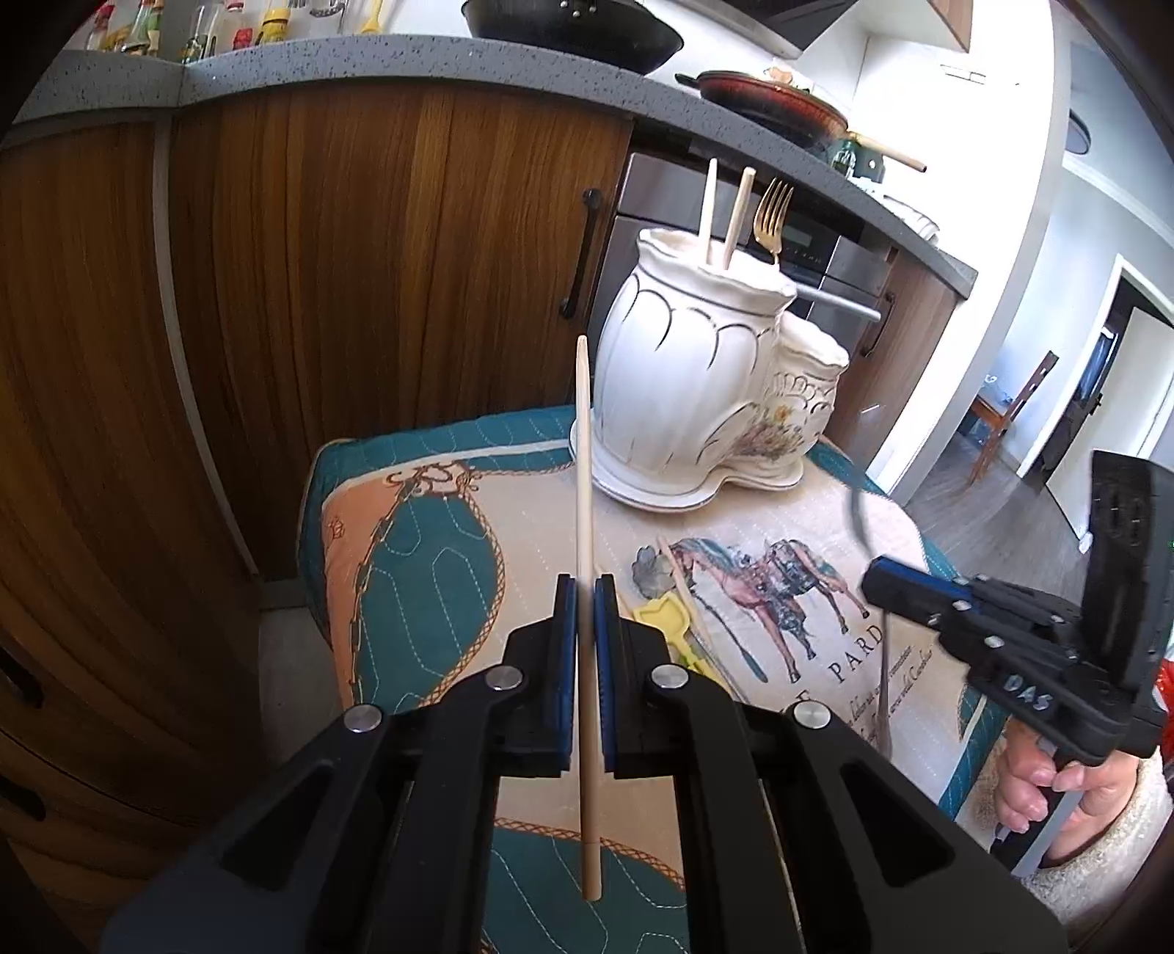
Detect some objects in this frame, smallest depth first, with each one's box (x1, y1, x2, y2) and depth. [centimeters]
white ceramic utensil holder: [592, 229, 848, 510], 20.0 cm
yellow plastic object: [632, 591, 729, 692], 21.5 cm
gold fork: [753, 178, 794, 268], 27.7 cm

